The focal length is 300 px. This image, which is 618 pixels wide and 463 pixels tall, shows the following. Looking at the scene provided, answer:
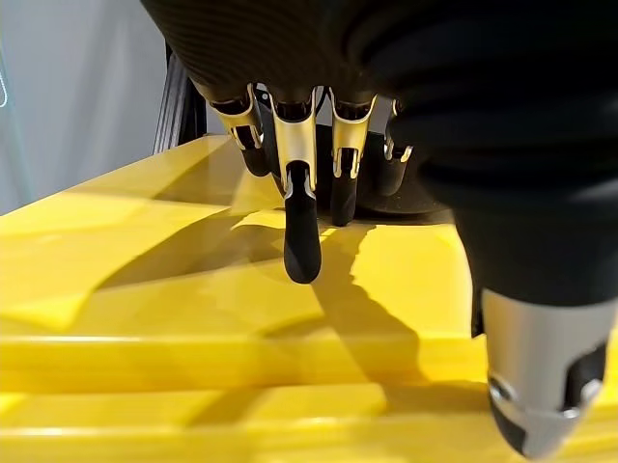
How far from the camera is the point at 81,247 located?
0.425 ft

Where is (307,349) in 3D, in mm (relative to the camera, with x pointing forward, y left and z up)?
(87, 2, -29)

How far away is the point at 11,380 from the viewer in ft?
0.273

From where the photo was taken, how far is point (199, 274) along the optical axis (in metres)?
0.119

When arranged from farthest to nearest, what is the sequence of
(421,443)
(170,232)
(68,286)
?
(170,232), (68,286), (421,443)

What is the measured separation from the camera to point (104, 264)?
11.9cm

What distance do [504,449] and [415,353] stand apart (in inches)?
1.17

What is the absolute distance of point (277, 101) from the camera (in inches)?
4.26

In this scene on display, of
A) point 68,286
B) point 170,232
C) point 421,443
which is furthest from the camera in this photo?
point 170,232

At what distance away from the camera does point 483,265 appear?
0.059 metres

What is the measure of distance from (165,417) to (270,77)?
90mm

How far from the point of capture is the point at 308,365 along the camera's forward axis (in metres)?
0.087

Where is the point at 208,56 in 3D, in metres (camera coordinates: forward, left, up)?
(0.074, 0.026, 0.047)

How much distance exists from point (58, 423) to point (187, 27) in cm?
9.7

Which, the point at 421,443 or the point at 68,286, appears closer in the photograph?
the point at 421,443

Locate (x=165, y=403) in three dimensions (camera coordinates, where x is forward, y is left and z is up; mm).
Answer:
(78, 39, -40)

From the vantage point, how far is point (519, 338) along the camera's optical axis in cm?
6.0

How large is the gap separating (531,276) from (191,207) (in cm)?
18.2

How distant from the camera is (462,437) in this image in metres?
0.077

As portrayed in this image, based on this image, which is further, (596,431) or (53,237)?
(53,237)

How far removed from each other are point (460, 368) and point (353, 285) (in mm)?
45

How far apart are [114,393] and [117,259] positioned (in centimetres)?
6.0

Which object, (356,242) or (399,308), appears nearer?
(399,308)
